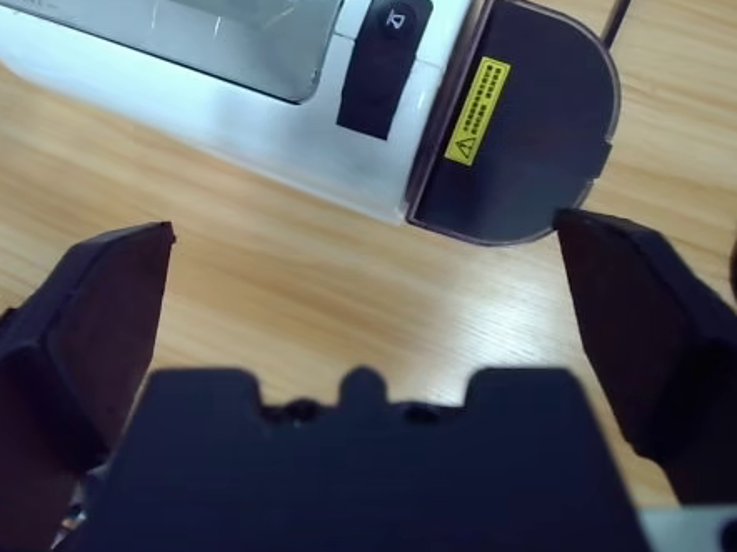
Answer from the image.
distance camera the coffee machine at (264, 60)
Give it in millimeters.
The coffee machine at (264, 60) has a depth from the camera of 170 mm.

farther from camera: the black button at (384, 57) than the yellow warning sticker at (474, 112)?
no

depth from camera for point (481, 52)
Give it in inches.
The camera is separated from point (481, 52) by 8.2 in.

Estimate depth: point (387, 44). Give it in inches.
Point (387, 44) is at a depth of 6.3 in.

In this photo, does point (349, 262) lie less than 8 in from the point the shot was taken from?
no

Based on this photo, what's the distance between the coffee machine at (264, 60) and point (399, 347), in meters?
The 3D distance between the coffee machine at (264, 60) and point (399, 347) comes to 0.276 m.

